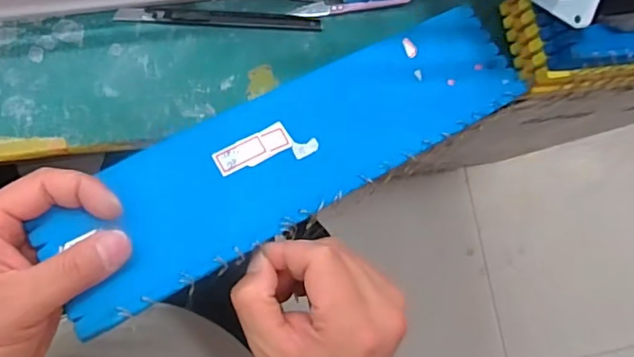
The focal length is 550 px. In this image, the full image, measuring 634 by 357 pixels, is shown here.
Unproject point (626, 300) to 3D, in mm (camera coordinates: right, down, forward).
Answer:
(676, 273, 1361)

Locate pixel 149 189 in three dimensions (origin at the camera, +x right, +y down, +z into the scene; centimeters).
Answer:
(-9.4, 0.6, 29.7)

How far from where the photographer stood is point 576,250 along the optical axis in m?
1.337

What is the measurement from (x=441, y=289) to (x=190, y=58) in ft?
3.414

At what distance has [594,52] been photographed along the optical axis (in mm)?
434

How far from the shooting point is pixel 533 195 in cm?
130.6

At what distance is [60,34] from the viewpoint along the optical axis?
0.364 meters

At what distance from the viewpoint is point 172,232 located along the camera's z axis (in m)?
0.295

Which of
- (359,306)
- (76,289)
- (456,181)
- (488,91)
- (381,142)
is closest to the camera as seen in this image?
(76,289)

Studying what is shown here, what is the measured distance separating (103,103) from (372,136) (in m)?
0.186

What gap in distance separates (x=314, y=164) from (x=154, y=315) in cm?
17.8

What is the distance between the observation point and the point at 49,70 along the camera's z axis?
35.7cm

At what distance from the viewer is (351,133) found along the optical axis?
0.364m

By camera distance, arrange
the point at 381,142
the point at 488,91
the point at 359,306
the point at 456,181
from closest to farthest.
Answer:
1. the point at 359,306
2. the point at 381,142
3. the point at 488,91
4. the point at 456,181

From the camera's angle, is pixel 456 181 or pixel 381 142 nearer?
pixel 381 142

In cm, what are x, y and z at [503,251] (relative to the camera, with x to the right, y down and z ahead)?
(40.2, 16.2, 130.0)

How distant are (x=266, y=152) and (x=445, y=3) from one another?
22.2 centimetres

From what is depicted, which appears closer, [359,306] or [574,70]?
[359,306]

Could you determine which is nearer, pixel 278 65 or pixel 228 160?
pixel 228 160

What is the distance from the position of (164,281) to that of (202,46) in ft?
0.624

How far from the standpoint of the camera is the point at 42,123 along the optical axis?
0.353 m

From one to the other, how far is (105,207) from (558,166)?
1.205m

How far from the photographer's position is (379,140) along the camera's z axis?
369mm
